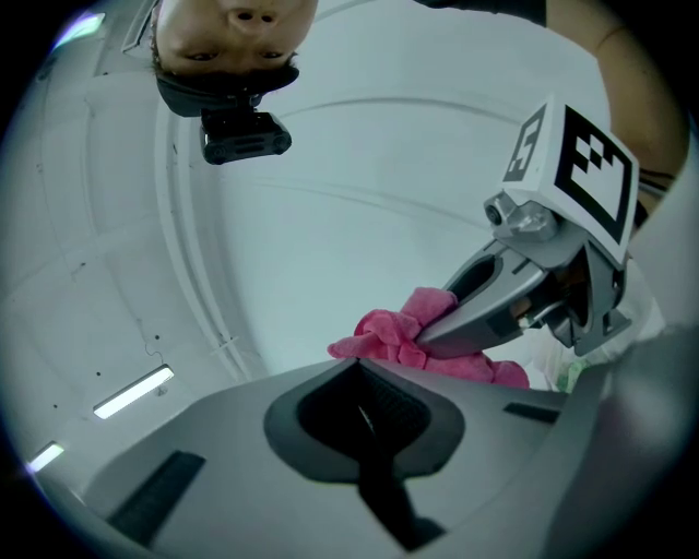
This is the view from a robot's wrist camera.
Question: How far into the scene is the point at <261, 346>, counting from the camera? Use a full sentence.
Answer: The camera is separated from the point at <261, 346> by 187 cm.

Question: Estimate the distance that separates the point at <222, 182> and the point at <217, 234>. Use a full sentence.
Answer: The segment joining the point at <222, 182> and the point at <217, 234> has a length of 59 cm.

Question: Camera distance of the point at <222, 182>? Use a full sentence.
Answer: The range from the camera to the point at <222, 182> is 96 cm.

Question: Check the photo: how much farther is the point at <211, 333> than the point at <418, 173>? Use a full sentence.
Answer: Compared with the point at <418, 173>, the point at <211, 333> is farther from the lens by 104 cm.

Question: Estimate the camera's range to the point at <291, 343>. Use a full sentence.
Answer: The photo places the point at <291, 343> at a depth of 127 cm.

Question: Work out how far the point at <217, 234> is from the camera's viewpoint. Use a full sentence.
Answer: The estimated depth of the point at <217, 234> from the camera is 134 cm.

